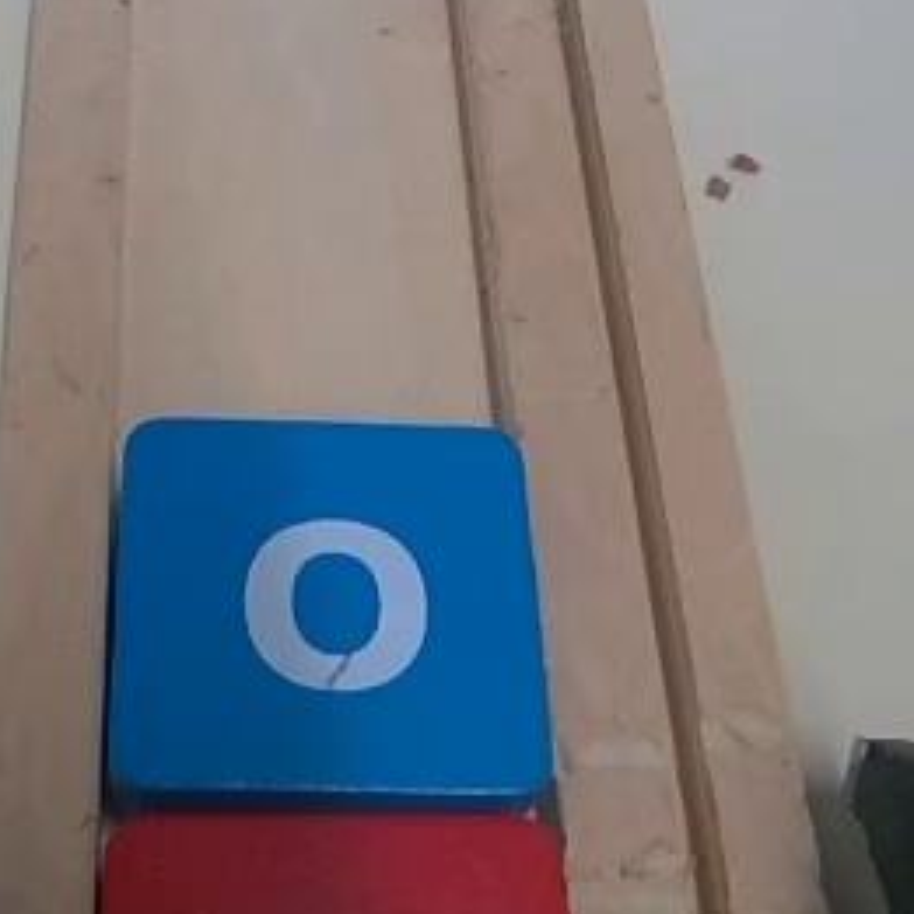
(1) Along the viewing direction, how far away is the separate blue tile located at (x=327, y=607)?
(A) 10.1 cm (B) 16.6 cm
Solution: (A)
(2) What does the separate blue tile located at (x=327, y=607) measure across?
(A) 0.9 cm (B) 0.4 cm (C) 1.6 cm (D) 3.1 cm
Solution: (D)
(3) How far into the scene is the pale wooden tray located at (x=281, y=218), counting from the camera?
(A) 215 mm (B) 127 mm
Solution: (B)
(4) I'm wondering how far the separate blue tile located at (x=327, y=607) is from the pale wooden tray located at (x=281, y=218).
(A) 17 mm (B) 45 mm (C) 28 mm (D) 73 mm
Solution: (B)
